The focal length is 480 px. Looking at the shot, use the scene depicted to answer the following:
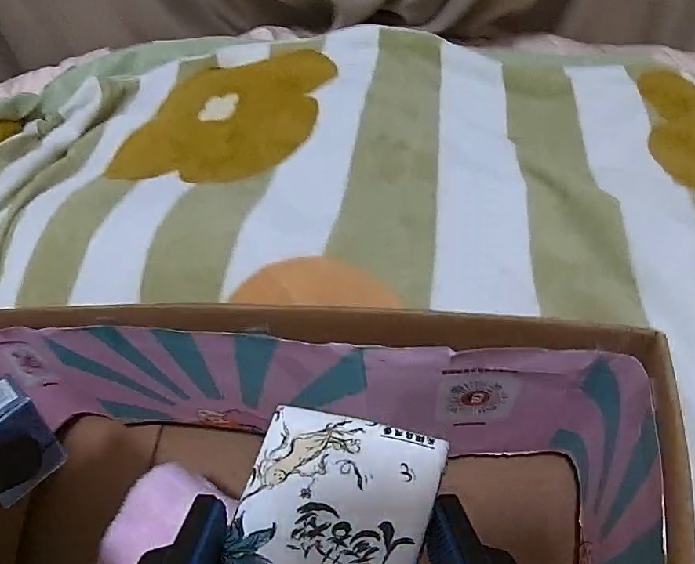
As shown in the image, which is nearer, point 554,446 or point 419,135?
point 554,446

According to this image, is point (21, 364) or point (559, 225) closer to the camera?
point (21, 364)

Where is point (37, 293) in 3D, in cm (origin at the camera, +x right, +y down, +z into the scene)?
(-26.2, -0.3, 35.2)

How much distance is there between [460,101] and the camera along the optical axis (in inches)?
17.95

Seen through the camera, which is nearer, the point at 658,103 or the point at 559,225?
the point at 559,225

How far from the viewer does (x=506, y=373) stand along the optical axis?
155 millimetres

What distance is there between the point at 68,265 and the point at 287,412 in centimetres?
32.7

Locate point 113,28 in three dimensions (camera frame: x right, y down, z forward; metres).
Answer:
(-0.419, -0.506, 0.745)

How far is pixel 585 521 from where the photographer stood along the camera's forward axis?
0.545ft

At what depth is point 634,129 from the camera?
385 millimetres

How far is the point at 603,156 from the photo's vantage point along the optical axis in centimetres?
37.2

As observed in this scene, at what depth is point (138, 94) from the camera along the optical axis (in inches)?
24.21

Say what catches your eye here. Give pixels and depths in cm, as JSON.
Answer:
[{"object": "white packet", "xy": [343, 550], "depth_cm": 9.3}]

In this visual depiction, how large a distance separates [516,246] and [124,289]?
281 millimetres

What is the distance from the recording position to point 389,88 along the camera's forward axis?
0.473 m

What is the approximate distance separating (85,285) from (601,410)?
0.358 m

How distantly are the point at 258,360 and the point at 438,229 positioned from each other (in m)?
0.195

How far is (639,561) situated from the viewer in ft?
0.351
